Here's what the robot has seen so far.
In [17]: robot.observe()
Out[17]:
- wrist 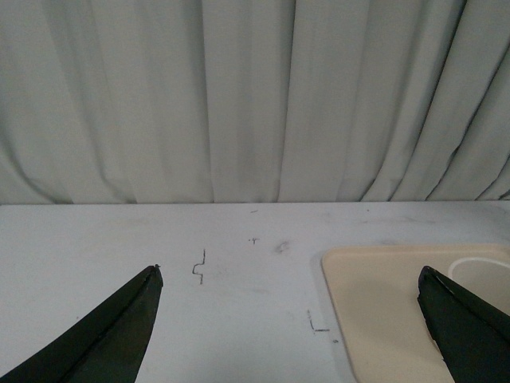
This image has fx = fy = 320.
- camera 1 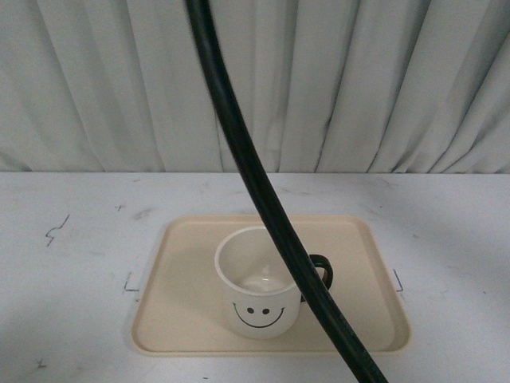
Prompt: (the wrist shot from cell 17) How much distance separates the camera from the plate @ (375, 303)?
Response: 15.7 inches

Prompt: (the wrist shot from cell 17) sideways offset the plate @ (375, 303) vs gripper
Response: Right: 5.6 inches

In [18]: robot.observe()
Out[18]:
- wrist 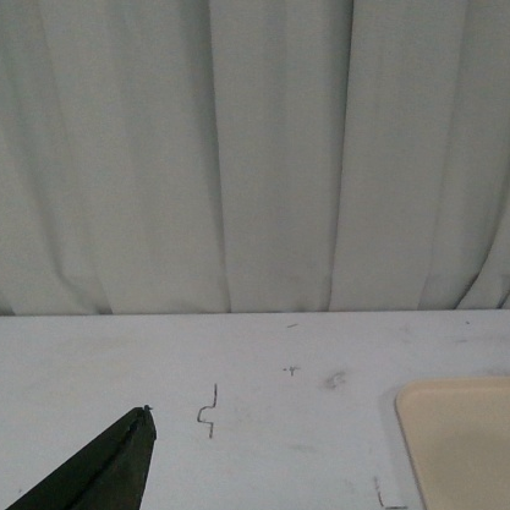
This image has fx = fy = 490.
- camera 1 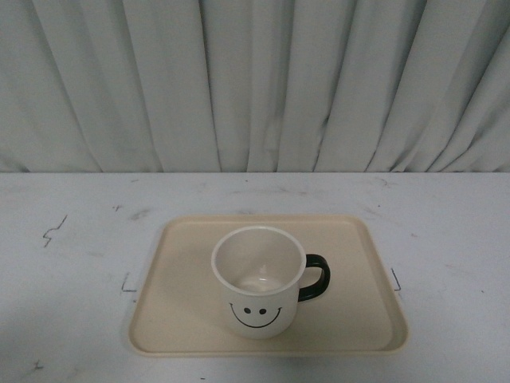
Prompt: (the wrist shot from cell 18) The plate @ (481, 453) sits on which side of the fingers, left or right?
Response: Right

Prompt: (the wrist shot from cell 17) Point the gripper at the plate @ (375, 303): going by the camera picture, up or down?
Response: Down

